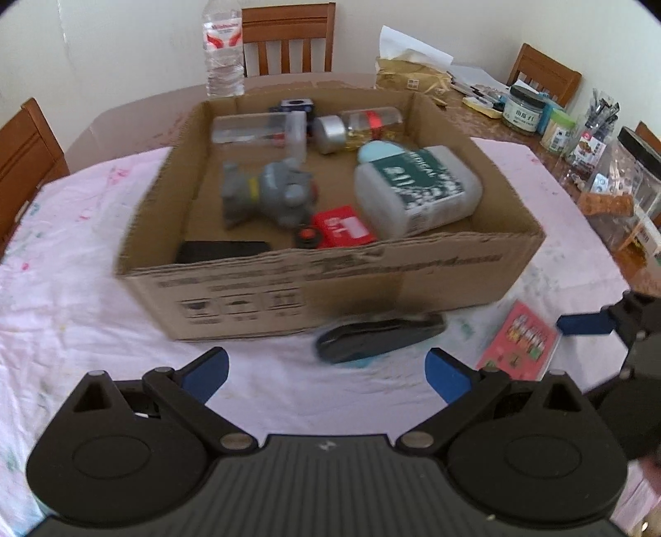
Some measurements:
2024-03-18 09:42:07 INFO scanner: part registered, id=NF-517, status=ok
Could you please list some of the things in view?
Cardboard box, bottles, jars, tissues, chairs, tablecloth, gripper
Please report the distance between the lens and the green label at [417, 188].
Around 20.5 centimetres
Could you estimate how far the silver cap at [331, 134] is from the camera?
Around 27.7 centimetres
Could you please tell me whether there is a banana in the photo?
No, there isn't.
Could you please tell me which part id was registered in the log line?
NF-517
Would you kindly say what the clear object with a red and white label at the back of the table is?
It is a plastic water bottle.
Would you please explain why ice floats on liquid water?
Ice floats because it is less dense than liquid water.
